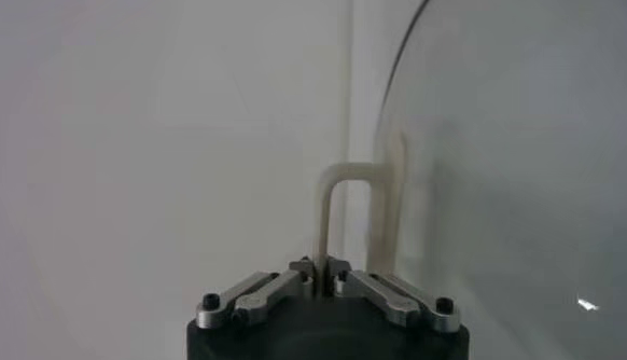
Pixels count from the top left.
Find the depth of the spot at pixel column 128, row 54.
41.3 centimeters.
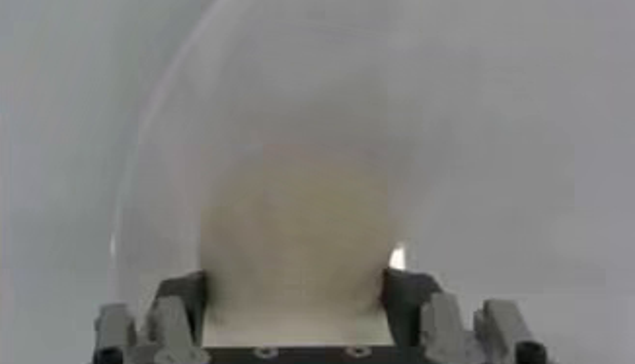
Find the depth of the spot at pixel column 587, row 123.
24.8 centimeters.
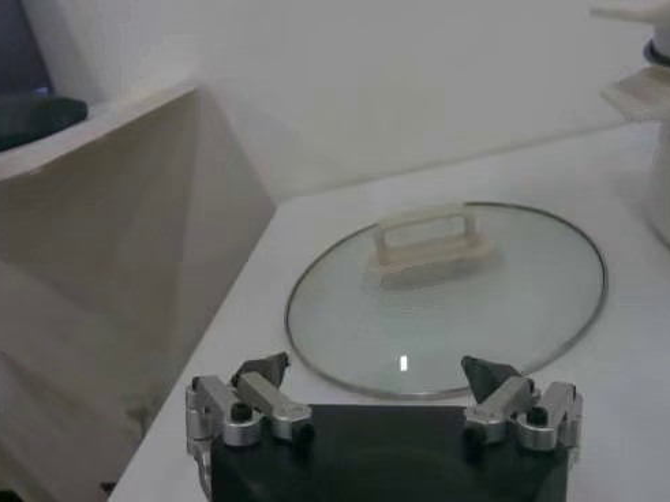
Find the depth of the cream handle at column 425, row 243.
38.3 centimeters.
